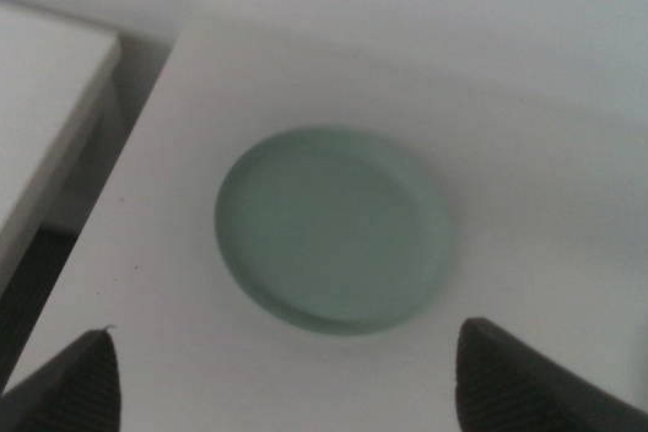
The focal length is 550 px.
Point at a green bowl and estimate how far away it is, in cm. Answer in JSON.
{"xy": [335, 235], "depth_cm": 44.7}
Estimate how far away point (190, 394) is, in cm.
38.1
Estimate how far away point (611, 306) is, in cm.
43.8
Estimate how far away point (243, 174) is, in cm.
45.6
